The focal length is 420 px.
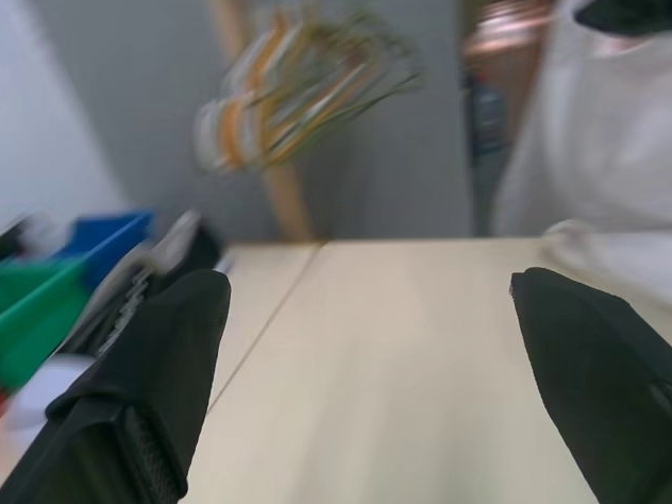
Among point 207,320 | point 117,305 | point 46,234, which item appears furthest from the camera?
point 46,234

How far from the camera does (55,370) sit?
0.325m

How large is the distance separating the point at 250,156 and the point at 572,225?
12.27 inches

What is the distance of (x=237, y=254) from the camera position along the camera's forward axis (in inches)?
20.99

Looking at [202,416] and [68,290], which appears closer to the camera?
[202,416]

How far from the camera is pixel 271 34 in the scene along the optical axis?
0.410 metres

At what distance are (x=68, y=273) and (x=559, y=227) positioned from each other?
0.496 metres

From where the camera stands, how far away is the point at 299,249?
507 millimetres

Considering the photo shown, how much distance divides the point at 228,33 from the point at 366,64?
16.1 centimetres

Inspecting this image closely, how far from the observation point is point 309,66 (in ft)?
1.405

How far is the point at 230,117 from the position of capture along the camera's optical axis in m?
0.361

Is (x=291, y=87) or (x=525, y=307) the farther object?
(x=291, y=87)

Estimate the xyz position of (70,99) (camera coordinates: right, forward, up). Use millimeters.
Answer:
(-413, 649, 238)

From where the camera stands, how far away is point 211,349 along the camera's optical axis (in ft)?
0.281

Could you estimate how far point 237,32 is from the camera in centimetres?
42.4

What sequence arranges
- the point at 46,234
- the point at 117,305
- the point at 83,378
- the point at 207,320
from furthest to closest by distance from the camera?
the point at 46,234 → the point at 117,305 → the point at 207,320 → the point at 83,378

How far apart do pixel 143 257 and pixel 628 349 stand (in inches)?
17.10

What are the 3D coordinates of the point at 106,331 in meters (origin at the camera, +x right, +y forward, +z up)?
(-0.195, 0.355, -0.068)

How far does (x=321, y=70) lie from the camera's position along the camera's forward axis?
442 millimetres

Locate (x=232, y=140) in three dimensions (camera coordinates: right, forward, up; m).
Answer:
(-0.089, 0.362, 0.096)

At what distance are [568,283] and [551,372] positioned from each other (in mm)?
19

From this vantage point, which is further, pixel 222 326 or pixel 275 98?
pixel 275 98

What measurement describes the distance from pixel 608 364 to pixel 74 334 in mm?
388
